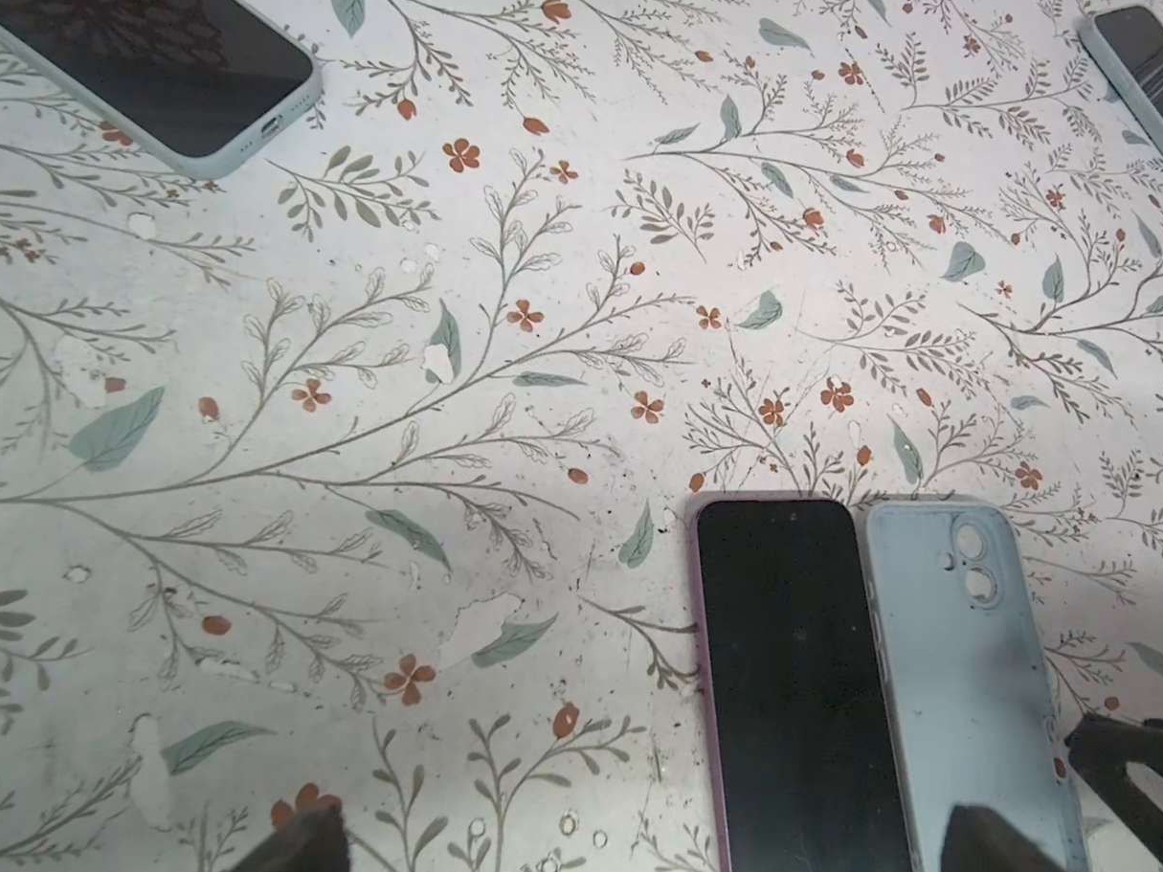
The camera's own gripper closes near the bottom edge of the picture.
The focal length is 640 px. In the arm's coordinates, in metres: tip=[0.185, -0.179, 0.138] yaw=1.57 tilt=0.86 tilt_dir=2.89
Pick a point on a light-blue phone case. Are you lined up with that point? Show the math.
Light-blue phone case: pixel (958, 645)
Where the gripper would land if lowered straight down: (546, 778)
Gap right in the image: about 0.170 m
Gap up in the image: about 0.043 m
Image right, in the arm's axes = (cos(yaw), sin(yaw)) = (cos(1.57), sin(1.57)) = (0.001, 1.000)
Image up, in the arm's axes = (-sin(yaw), cos(yaw)) = (-1.000, 0.001)
Move = gap right * image right + gap up * image up = 0.170 * (0.001, 1.000) + 0.043 * (-1.000, 0.001) = (-0.043, 0.170) m
New position = tip + move = (0.185, -0.179) + (-0.043, 0.170) = (0.142, -0.009) m
Length of the move = sqrt((-0.043)^2 + 0.170^2) = 0.175 m
Lined up (within 0.02 m)? 0.175 >= 0.02, so no
